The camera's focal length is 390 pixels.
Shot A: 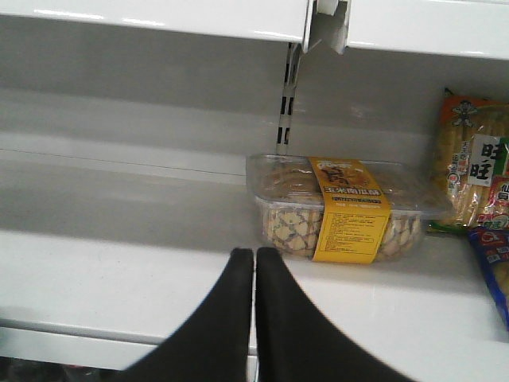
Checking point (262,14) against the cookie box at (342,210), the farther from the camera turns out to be the cookie box at (342,210).
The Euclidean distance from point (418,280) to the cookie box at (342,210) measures 135mm.
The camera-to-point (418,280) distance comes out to 471mm.
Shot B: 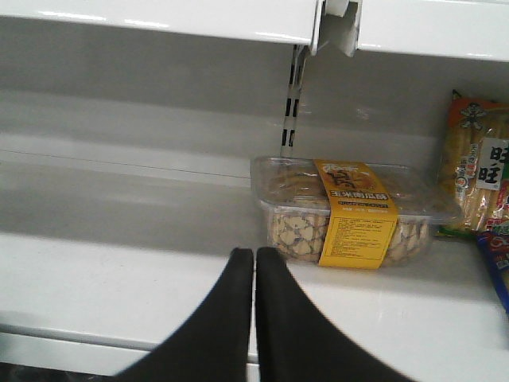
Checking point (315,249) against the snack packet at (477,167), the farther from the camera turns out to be the snack packet at (477,167).
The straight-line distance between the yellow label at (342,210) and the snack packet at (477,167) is 247mm.
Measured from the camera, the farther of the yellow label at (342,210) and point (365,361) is the yellow label at (342,210).
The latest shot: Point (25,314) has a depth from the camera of 377mm.
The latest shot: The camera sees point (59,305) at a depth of 391mm.
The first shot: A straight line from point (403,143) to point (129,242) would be 436mm long.
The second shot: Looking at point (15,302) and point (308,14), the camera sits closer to point (308,14).
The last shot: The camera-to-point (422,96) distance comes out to 582mm.
